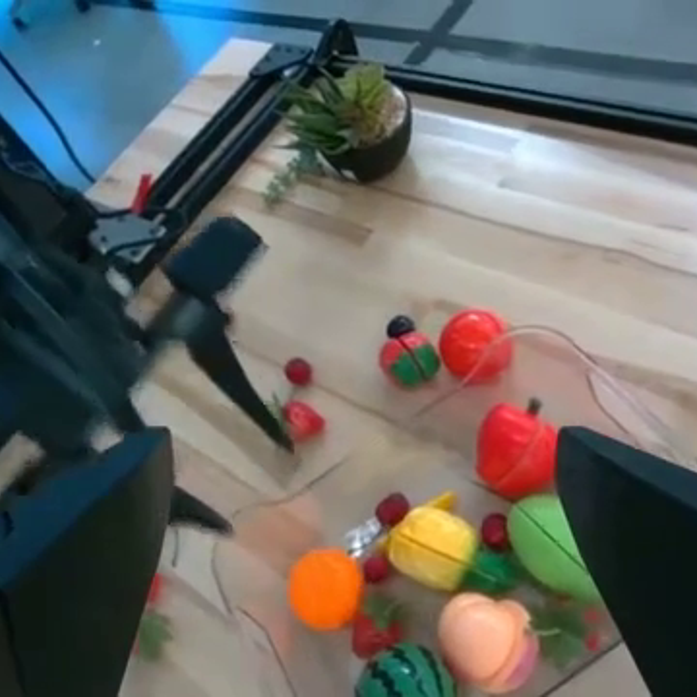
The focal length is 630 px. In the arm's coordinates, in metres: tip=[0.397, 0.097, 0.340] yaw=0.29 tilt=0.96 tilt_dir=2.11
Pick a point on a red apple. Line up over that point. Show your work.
Red apple: pixel (515, 438)
Spot straight below the gripper: (526, 653)
Gap right in the picture ≈ 0.014 m
Gap up in the picture ≈ 0.124 m
Picture right, in the arm's axes = (cos(yaw), sin(yaw)) = (cos(0.29), sin(0.29)) = (0.958, 0.286)
Picture up, in the arm's axes = (-sin(yaw), cos(yaw)) = (-0.286, 0.958)
Move = gap right * picture right + gap up * picture up = 0.014 * (0.958, 0.286) + 0.124 * (-0.286, 0.958) = (-0.022, 0.123) m
New position = tip + move = (0.397, 0.097) + (-0.022, 0.123) = (0.375, 0.220) m
Distance to move = sqrt((-0.022)^2 + 0.123^2) = 0.125 m
Lined up before the move (within 0.02 m)? 0.125 >= 0.02, so no
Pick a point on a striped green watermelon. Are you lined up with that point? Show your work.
Striped green watermelon: pixel (405, 670)
Spot straight below the gripper: (526, 653)
Gap right in the picture ≈ -0.066 m
Gap up in the picture ≈ -0.008 m
Picture right, in the arm's axes = (cos(yaw), sin(yaw)) = (cos(0.29), sin(0.29)) = (0.958, 0.286)
Picture up, in the arm's axes = (-sin(yaw), cos(yaw)) = (-0.286, 0.958)
Move = gap right * picture right + gap up * picture up = -0.066 * (0.958, 0.286) + (-0.008) * (-0.286, 0.958) = (-0.061, -0.027) m
New position = tip + move = (0.397, 0.097) + (-0.061, -0.027) = (0.336, 0.070) m
Distance to move = sqrt((-0.061)^2 + (-0.027)^2) = 0.067 m
Lined up (within 0.02 m)? 0.067 >= 0.02, so no
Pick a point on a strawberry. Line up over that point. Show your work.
Strawberry: pixel (374, 628)
Spot straight below the gripper: (526, 653)
Gap right in the picture ≈ -0.090 m
Gap up in the picture ≈ 0.019 m
Picture right, in the arm's axes = (cos(yaw), sin(yaw)) = (cos(0.29), sin(0.29)) = (0.958, 0.286)
Picture up, in the arm's axes = (-sin(yaw), cos(yaw)) = (-0.286, 0.958)
Move = gap right * picture right + gap up * picture up = -0.090 * (0.958, 0.286) + 0.019 * (-0.286, 0.958) = (-0.092, -0.008) m
New position = tip + move = (0.397, 0.097) + (-0.092, -0.008) = (0.305, 0.089) m
Distance to move = sqrt((-0.092)^2 + (-0.008)^2) = 0.092 m
Lined up before the move (within 0.02 m)? 0.092 >= 0.02, so no
